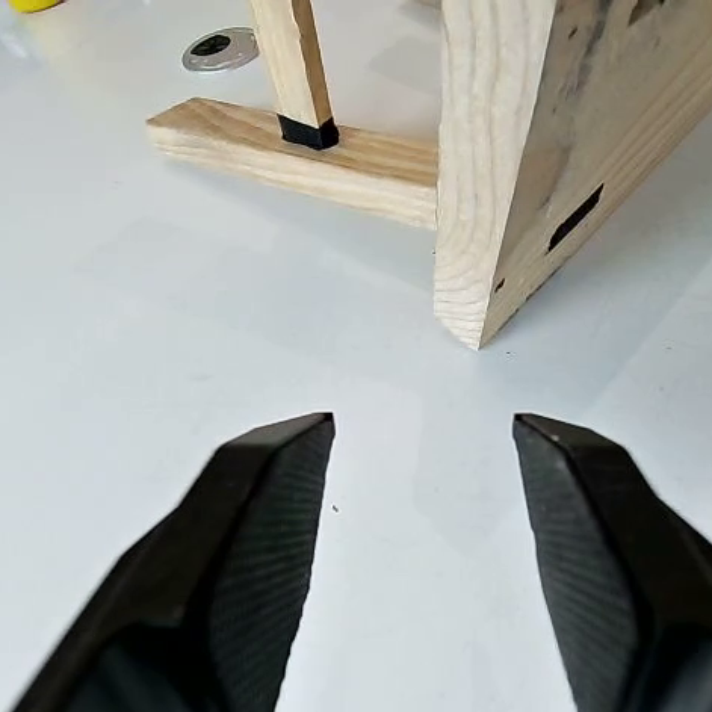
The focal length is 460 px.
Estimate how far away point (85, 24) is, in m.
0.403
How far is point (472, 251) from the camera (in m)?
0.144
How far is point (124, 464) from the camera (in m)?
0.176
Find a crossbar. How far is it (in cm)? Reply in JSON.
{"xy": [295, 53], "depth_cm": 19.1}
